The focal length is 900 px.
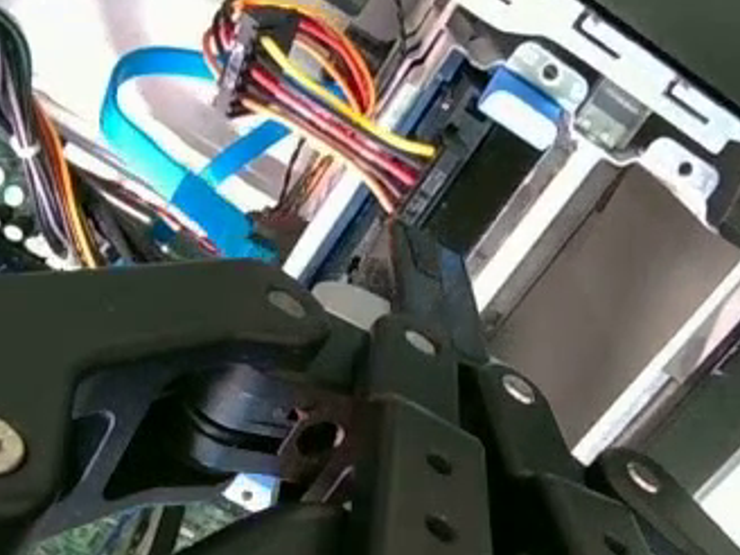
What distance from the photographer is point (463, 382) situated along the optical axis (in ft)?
0.427

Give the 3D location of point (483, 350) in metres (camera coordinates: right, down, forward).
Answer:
(0.017, 0.011, 0.138)

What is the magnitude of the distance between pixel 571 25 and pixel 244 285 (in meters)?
0.090

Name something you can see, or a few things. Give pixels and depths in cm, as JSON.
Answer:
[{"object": "disk", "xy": [515, 98], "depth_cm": 18.2}]

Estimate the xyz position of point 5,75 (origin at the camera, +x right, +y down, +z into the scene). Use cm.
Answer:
(-10.9, -6.0, 26.8)

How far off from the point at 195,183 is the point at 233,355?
8.0cm

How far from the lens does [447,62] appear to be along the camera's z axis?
0.198 meters

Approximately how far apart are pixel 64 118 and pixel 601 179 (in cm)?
20.7

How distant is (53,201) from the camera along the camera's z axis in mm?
289

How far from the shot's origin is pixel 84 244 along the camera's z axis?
295 mm

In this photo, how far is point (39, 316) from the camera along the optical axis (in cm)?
8.9

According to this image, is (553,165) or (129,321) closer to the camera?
(129,321)

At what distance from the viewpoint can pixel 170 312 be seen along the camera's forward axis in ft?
0.333

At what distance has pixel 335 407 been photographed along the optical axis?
11.5 centimetres

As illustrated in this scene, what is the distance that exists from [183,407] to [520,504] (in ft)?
0.140

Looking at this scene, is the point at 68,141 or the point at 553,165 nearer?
the point at 553,165

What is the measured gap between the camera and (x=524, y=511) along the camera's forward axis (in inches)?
4.12

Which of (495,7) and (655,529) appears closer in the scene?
(655,529)
